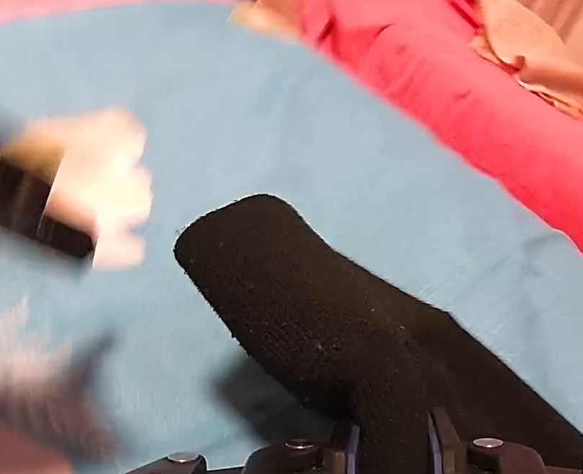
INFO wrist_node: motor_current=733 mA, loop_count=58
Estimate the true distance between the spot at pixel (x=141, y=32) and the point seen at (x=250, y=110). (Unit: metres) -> Approximately 0.149 m
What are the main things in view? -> Black knitted item, blue cloth, red fabric, tan cloth, blurred hand, gripper jaws
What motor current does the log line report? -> The log line reports a motor current of 733 mA.
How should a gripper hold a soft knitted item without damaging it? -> Grip gently and avoid snagging the knit
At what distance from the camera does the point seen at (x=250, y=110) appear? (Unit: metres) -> Approximately 0.376 m
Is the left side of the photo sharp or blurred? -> Blurred
